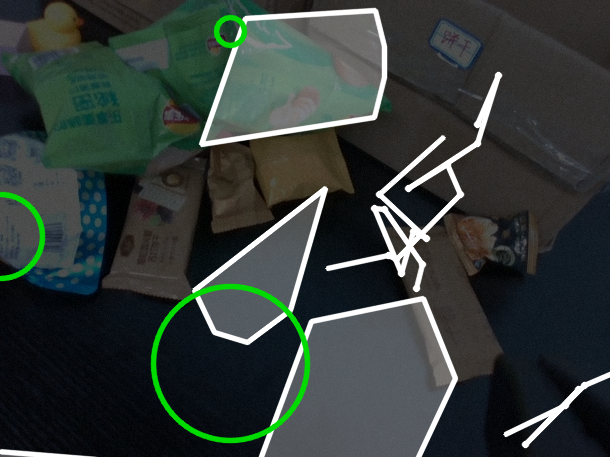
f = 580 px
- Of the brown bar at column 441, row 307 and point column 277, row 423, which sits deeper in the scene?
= brown bar at column 441, row 307
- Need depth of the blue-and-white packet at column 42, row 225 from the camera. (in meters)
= 0.396
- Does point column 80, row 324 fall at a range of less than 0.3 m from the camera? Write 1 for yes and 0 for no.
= 0
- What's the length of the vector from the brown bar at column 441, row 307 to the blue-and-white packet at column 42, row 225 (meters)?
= 0.301
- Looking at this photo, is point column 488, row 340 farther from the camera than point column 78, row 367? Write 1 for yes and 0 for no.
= 1
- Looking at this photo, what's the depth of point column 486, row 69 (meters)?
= 0.435
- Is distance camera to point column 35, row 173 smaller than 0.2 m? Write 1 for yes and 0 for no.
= 0
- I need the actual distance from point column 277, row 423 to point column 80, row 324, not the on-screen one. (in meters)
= 0.154
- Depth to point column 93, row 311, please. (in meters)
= 0.414
